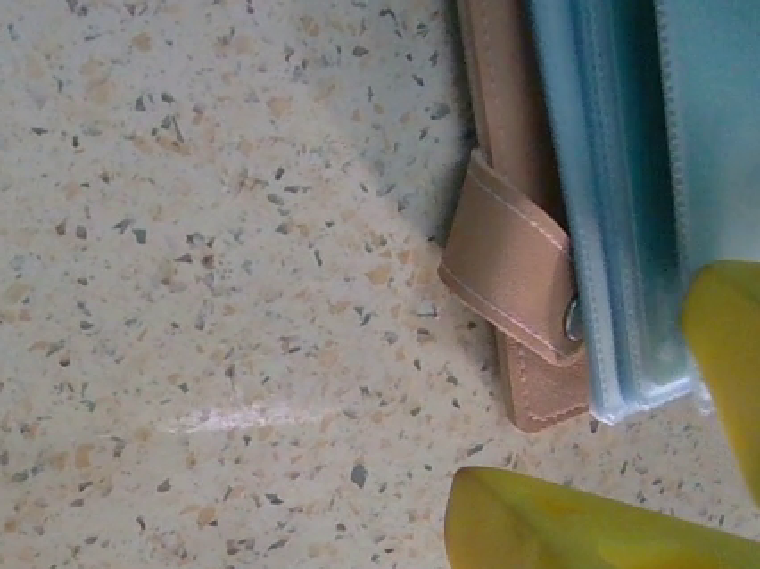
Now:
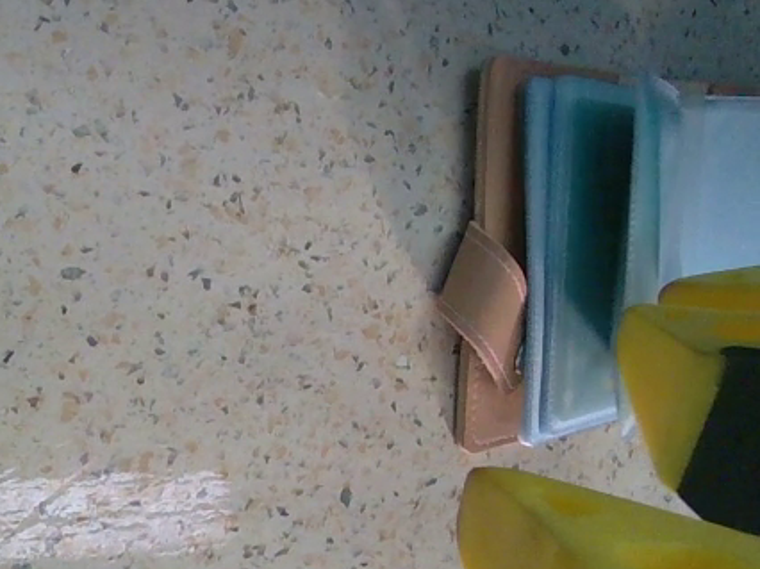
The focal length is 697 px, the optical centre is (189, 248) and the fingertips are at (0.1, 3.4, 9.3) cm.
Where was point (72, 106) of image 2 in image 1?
out of view
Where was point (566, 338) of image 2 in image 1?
[650, 276]
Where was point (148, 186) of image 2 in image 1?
[44, 120]
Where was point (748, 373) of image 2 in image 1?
out of view
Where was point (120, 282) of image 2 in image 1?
[21, 246]
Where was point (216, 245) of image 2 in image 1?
[149, 186]
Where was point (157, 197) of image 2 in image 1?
[58, 133]
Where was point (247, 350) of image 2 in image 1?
[205, 313]
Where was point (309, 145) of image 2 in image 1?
[269, 42]
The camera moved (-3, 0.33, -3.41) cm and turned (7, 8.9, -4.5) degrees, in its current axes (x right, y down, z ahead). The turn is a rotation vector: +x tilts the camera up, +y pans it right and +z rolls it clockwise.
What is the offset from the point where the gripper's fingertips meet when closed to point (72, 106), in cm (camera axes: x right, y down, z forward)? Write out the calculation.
In image 1: out of view, so can't triangulate
Depth by eye ≈ 13.2 cm
Right of the camera = (x - centre x) · depth / focal length = (72 - 189) · 13.2 / 697 = -2.2 cm
Down from the camera = (y - centre y) · depth / focal length = (106 - 248) · 13.2 / 697 = -2.7 cm
From the fingertips = (right, down, depth) - fingertips = (-2.2, -2.7, 13.2) - (0.1, 3.4, 9.3) = (-2.3, -6.1, 3.9) cm
Between the fingers? no
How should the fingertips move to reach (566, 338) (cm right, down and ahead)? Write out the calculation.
In image 1: (650, 276)
Lens distortion: small
Corrected for the turn = (650, 276) rotated by (-7, -8.9, 4.5) degrees = (507, 386)
Disparity in x = 507 - 566 = -59 px
Pixels from centre = 507 - 189 = 318 px
Depth = (focal length · move right - pixels from centre · move ahead) / disparity = (697 · (-3) - 318 · (-3.41)) / (-59) = (-2091 - (-1084.38)) / (-59) = -1006.62 / (-59) = 17.1 cm
Right of the camera ≈ 9.4 cm
Down from the camera ≈ 2.2 cm
From the fingertips = (right, down, depth) - fingertips = (9.4, 2.2, 17.1) - (0.1, 3.4, 9.3) = (9.3, -1.2, 7.8) cm
Between the fingers? no
